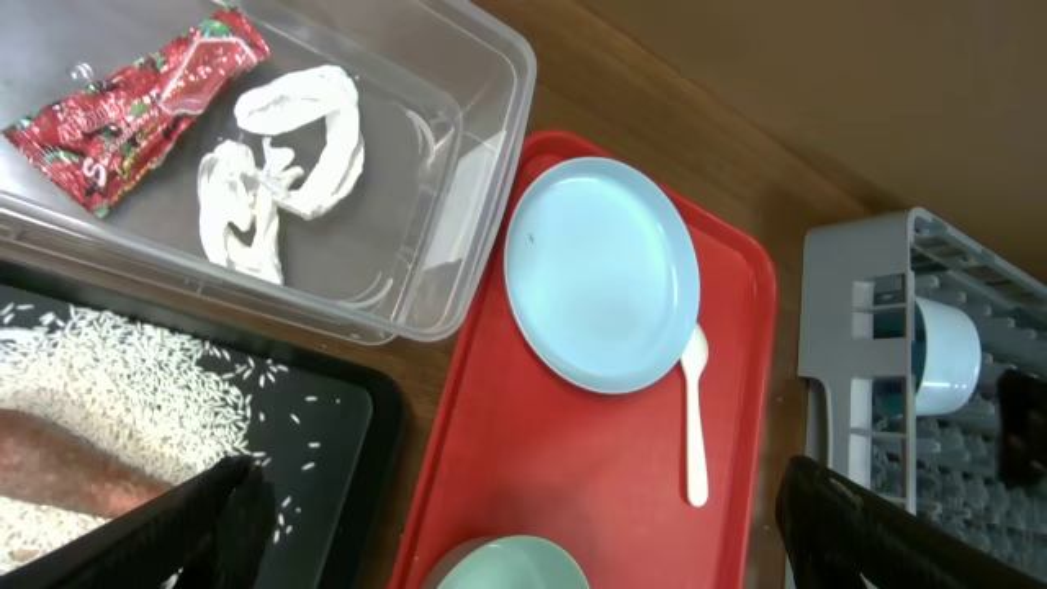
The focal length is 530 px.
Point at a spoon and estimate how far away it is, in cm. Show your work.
Pixel: (696, 352)
Endpoints: (694, 329), (694, 506)
Apparent span = 506 - 329 = 177 px
Actual span: about 14.8 cm
Distance from the camera = focal length * actual span / apparent span = 530 * 14.8 / 177 = 44.3 cm
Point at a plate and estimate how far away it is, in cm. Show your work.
Pixel: (601, 262)
Endpoints: (579, 160), (625, 391)
Apparent span = sqrt((625 - 579)^2 + (391 - 160)^2) = 236 px
Actual span: about 18.6 cm
Distance from the camera = focal length * actual span / apparent span = 530 * 18.6 / 236 = 41.8 cm
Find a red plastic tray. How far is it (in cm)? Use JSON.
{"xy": [553, 458], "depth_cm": 38.7}
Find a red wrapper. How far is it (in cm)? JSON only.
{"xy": [95, 138], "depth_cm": 27.4}
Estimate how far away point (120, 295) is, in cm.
27.7
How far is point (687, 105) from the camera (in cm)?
50.7
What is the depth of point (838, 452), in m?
0.478
